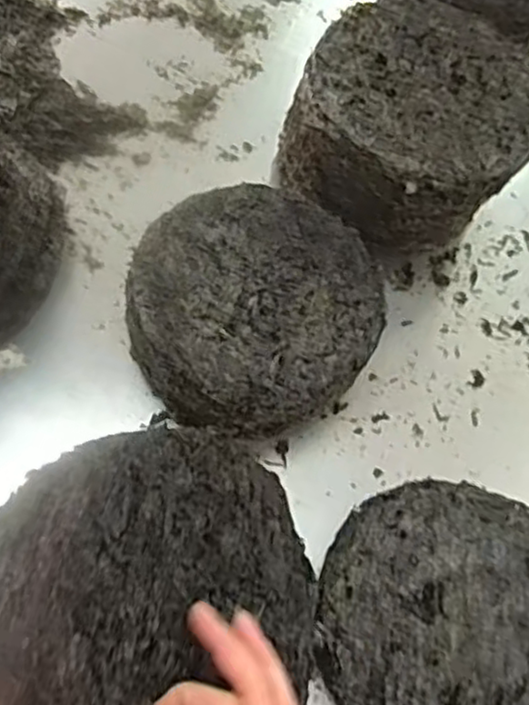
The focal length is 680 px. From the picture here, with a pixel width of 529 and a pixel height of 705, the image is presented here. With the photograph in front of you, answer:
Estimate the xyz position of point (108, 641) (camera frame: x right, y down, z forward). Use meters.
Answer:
(-0.076, 0.138, 0.335)

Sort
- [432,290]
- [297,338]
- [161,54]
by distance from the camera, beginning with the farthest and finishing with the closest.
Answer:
[161,54], [432,290], [297,338]

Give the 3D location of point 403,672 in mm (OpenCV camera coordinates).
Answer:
(89, 211, 488)

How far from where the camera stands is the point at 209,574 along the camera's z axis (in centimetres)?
40.8

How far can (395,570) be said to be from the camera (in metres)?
0.513

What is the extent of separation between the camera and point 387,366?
626 mm

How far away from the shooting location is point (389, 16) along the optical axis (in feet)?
1.990

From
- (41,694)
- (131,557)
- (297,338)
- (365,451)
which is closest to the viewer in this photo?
(41,694)

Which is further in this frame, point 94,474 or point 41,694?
point 94,474

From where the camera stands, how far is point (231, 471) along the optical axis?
440 mm

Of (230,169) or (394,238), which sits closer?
(394,238)

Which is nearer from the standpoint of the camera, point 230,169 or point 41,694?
point 41,694

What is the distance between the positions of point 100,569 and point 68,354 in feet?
0.960

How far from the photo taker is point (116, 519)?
14.20 inches

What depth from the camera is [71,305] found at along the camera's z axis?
0.616 meters

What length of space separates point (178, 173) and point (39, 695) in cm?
51.1

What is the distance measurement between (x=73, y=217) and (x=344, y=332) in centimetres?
29.9

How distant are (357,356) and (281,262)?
10.0 centimetres

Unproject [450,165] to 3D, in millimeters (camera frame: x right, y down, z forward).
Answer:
(144, -148, 546)

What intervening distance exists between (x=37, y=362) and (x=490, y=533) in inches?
15.27

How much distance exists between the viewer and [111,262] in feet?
2.115

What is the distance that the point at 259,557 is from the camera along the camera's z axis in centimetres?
44.4

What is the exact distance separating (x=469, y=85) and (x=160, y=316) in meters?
0.332
